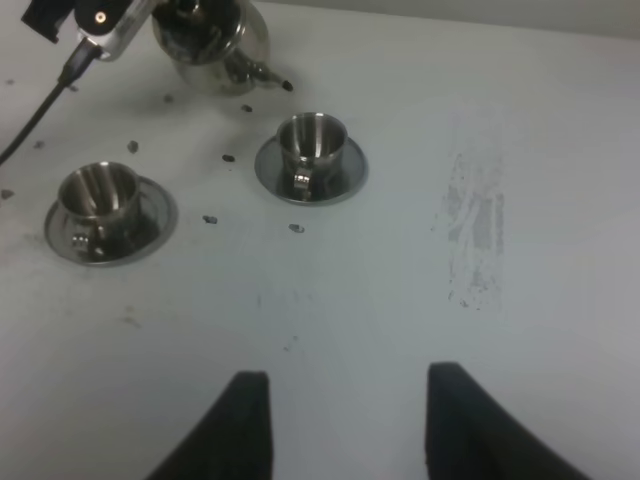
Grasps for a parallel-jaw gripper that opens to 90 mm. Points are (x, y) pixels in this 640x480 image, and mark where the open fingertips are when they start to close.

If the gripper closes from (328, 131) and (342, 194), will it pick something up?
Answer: Yes

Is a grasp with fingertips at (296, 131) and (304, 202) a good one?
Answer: Yes

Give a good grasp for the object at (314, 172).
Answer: [[257, 157], [360, 171]]

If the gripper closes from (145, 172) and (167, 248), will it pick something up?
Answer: No

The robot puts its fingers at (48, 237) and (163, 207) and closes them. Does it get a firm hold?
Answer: Yes

